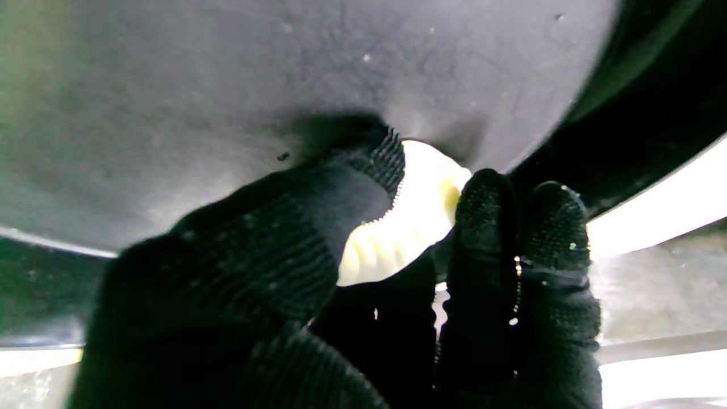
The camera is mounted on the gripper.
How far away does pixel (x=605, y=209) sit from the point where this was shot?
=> 11.2 cm.
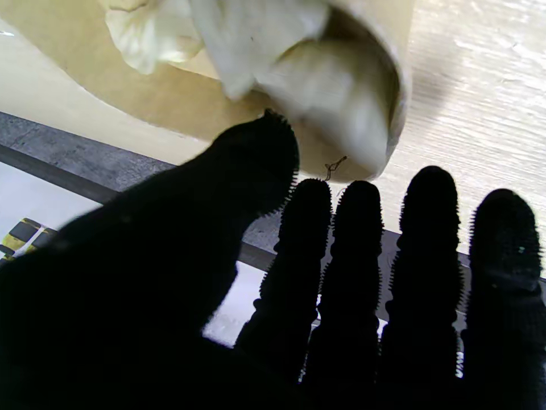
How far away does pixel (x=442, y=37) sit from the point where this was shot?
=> 10.3 cm.
